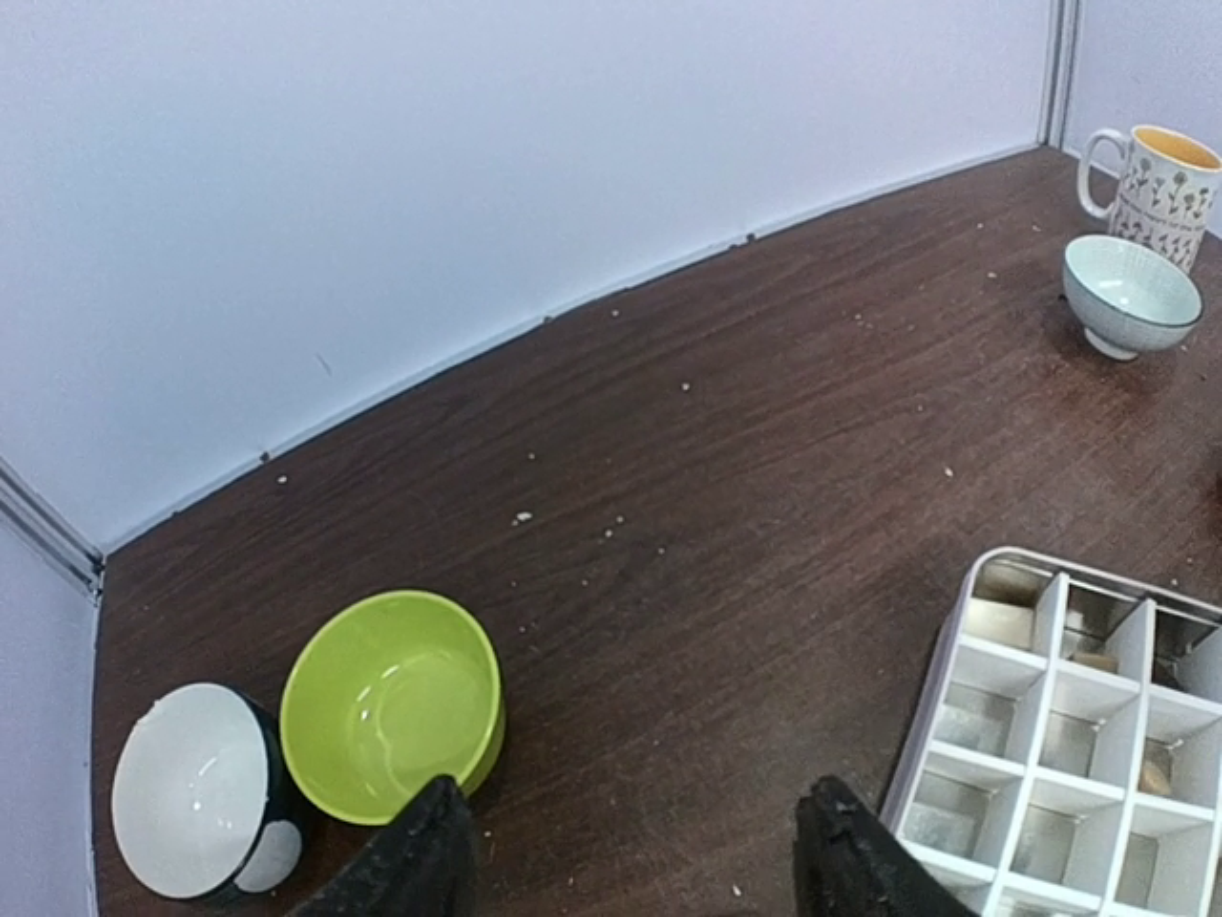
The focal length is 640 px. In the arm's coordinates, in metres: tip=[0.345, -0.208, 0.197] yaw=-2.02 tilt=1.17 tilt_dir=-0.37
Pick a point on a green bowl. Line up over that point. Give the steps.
Green bowl: pixel (392, 705)
Spot straight below the gripper: (710, 899)
Gap right in the image ≈ -0.156 m
Gap up in the image ≈ 0.091 m
Image right, in the arm's axes = (cos(yaw), sin(yaw)) = (cos(-2.02), sin(-2.02)) = (-0.434, -0.901)
Image up, in the arm's axes = (-sin(yaw), cos(yaw)) = (0.901, -0.434)
Move = gap right × image right + gap up × image up = -0.156 × (-0.434, -0.901) + 0.091 × (0.901, -0.434) = (0.150, 0.101) m
Target = tip + move = (0.345, -0.208) + (0.150, 0.101) = (0.495, -0.107) m
Length of the move = √(0.150² + 0.101²) = 0.181 m
Already lined up (within 0.02 m)? 0.181 ≥ 0.02, so no
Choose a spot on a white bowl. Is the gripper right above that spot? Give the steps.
White bowl: pixel (1127, 319)
Spot straight below the gripper: (710, 899)
Gap right in the image ≈ 0.302 m
Gap up in the image ≈ 0.270 m
Image right, in the arm's axes = (cos(yaw), sin(yaw)) = (cos(-2.02), sin(-2.02)) = (-0.434, -0.901)
Image up, in the arm's axes = (-sin(yaw), cos(yaw)) = (0.901, -0.434)
Move = gap right × image right + gap up × image up = 0.302 × (-0.434, -0.901) + 0.270 × (0.901, -0.434) = (0.112, -0.389) m
Target = tip + move = (0.345, -0.208) + (0.112, -0.389) = (0.457, -0.597) m
Length of the move = √(0.112² + (-0.389)²) = 0.405 m
Lined up (within 0.02 m)? 0.405 ≥ 0.02, so no
